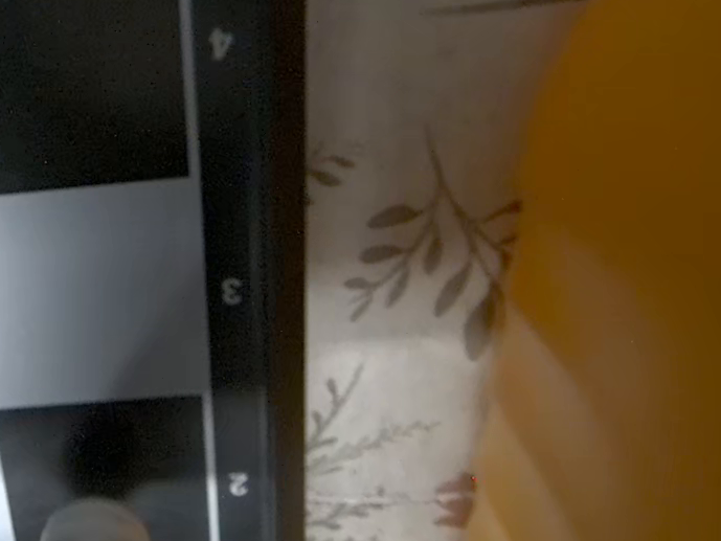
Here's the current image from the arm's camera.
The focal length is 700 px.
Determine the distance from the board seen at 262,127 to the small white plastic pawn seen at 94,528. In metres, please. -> ~0.054m
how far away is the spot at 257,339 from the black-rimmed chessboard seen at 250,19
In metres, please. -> ~0.042m
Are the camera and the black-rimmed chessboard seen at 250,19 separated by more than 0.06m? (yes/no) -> Yes
